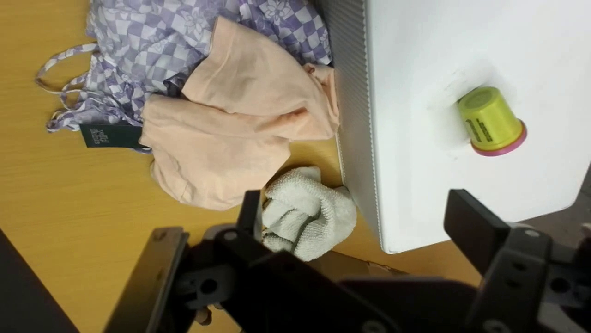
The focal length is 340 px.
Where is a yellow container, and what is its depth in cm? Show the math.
Position in the image: (491, 119)
Endpoints: (478, 87), (505, 153)
Apparent span = sqrt((505 - 478)^2 + (153 - 87)^2) = 71 px
Actual span: about 6.8 cm
Distance = focal length * actual span / apparent span = 340 * 6.8 / 71 = 32.6 cm
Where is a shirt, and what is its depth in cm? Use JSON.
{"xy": [226, 144], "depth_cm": 41.8}
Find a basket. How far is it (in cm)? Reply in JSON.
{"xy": [416, 185], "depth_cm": 38.9}
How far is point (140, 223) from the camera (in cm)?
56.6
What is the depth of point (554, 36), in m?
0.311
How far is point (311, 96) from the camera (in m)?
0.388
